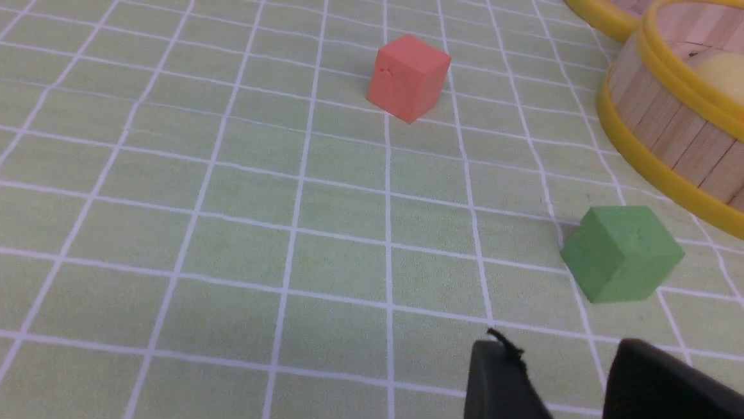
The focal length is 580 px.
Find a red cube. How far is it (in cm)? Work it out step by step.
Location: (407, 77)
Edges: (389, 113), (424, 42)
Size in the image = √((424 − 389)² + (113 − 42)²) = 79 px
Real size ≈ 4.8 cm
Distance from the camera = focal length × real size / size in the image = 580 × 4.8 / 79 = 35.2 cm
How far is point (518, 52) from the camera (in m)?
0.463
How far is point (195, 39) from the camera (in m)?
0.381
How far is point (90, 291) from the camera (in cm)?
23.2
